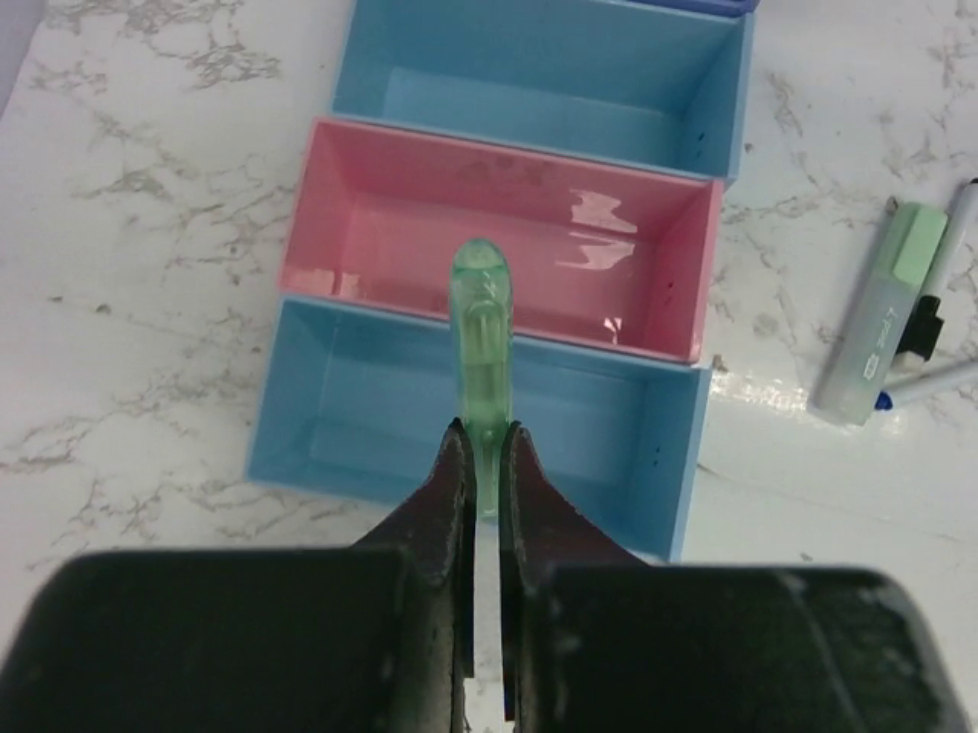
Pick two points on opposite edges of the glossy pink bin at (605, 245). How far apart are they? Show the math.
True size ~ 16.6 cm
Edges: (297, 206), (709, 273)
Apparent size = sqrt((709 - 297)**2 + (273 - 206)**2) = 417 px
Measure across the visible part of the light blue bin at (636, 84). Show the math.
True size ~ 16.7 cm
Edges: (342, 59), (744, 98)
Apparent size = sqrt((744 - 342)**2 + (98 - 59)**2) = 404 px
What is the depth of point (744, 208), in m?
0.31
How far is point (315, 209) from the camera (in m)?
0.26
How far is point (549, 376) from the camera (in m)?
0.30
